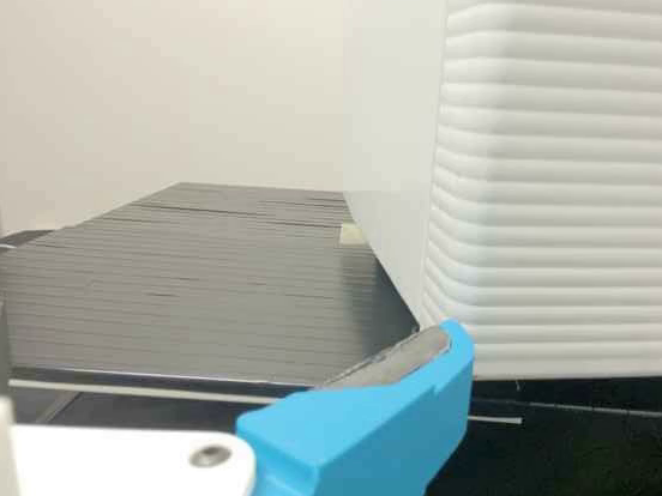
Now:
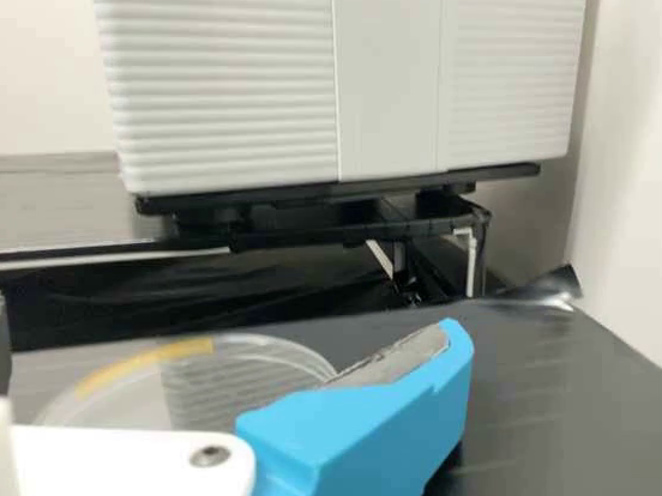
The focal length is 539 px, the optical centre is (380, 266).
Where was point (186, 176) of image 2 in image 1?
[532, 358]
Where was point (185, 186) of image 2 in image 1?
[527, 371]
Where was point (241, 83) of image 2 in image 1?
[647, 233]
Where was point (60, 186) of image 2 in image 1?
[273, 248]
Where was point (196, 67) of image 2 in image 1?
[589, 209]
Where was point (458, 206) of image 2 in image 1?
out of view
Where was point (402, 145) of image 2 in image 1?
out of view
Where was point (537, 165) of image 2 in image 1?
out of view
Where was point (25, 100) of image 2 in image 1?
[232, 133]
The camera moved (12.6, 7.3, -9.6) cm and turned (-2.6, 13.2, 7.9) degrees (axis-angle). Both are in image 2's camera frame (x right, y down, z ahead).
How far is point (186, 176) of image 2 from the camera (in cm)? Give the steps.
Same point in image 1: (532, 358)
Lens distortion: small
Corrected for the turn = (532, 358) rotated by (2.6, -13.2, -7.9) degrees = (413, 318)
Disparity in x = 413 − 186 = 227 px
Pixels from centre = 413 − 380 = 33 px
Depth = (focal length × move right − pixels from centre × move ahead) ÷ disparity = (539 × 12.6 − 33 × (-9.6)) ÷ 227 = (6791.4 − (-316.8)) ÷ 227 = 7108.2 ÷ 227 = 31.3 cm
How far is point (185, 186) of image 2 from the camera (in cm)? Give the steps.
Same point in image 1: (527, 371)
Lens distortion: small
Corrected for the turn = (527, 371) rotated by (2.6, -13.2, -7.9) degrees = (410, 331)
Disparity in x = 410 − 185 = 225 px
Pixels from centre = 410 − 380 = 30 px
Depth = (focal length × move right − pixels from centre × move ahead) ÷ disparity = (539 × 12.6 − 30 × (-9.6)) ÷ 225 = (6791.4 − (-288)) ÷ 225 = 7079.4 ÷ 225 = 31.5 cm
